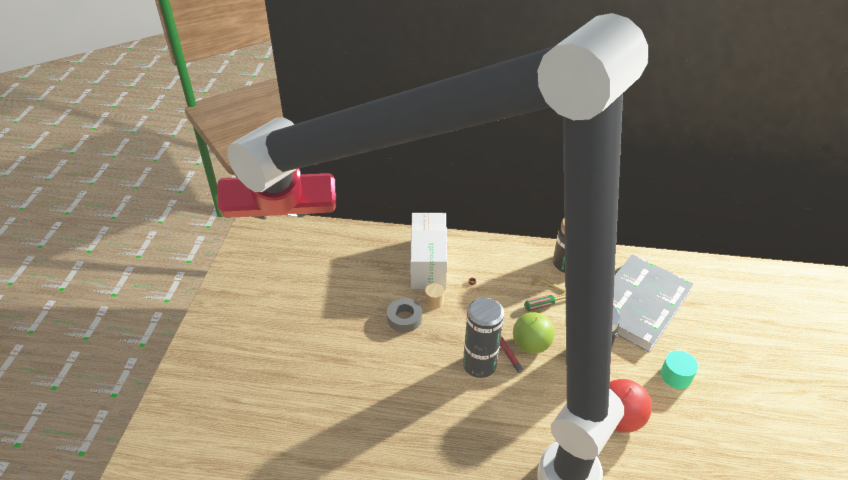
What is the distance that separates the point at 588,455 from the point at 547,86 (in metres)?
0.460

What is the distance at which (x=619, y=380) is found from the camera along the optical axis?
3.075ft

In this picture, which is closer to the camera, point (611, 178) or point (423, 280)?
point (611, 178)

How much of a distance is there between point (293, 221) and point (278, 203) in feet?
1.461

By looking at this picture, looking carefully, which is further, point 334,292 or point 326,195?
point 334,292

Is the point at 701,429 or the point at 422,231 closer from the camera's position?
the point at 701,429

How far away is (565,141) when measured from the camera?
562mm

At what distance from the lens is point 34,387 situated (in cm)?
183.3

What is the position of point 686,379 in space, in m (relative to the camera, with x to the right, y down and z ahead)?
(0.396, 0.211, 0.986)

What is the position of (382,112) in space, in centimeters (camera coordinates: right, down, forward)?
(-4.0, -12.2, 62.6)

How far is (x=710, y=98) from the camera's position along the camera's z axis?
4.506 feet

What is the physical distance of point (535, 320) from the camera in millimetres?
1017

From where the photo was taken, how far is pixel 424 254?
3.650 ft

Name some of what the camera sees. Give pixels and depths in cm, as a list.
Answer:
- screwdriver (541, 302): 110.6 cm
- book (647, 300): 110.5 cm

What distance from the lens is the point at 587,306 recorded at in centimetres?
65.0

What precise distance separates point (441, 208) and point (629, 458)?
0.886 meters

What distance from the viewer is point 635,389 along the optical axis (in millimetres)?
920

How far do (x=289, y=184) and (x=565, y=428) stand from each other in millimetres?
449
